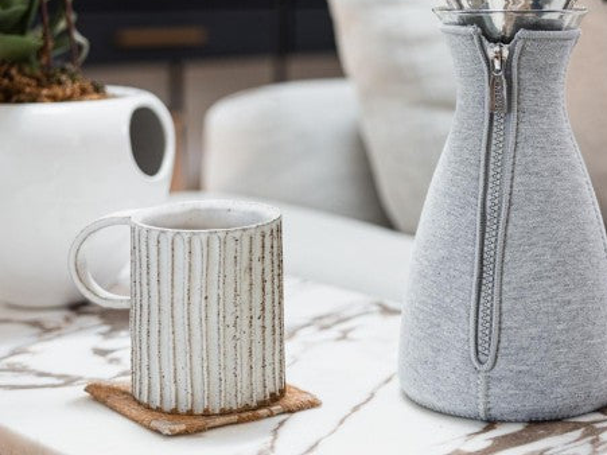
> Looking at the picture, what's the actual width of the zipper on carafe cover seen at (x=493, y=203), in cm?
1.2cm
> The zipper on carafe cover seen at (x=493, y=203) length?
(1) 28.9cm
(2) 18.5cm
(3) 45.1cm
(2)
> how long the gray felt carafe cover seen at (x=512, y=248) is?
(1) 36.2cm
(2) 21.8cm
(2)
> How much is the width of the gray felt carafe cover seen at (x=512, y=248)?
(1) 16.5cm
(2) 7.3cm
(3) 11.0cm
(3)
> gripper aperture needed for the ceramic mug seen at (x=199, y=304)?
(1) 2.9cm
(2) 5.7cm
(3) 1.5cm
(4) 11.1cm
(4)
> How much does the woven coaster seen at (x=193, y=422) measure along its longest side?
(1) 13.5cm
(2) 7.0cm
(1)
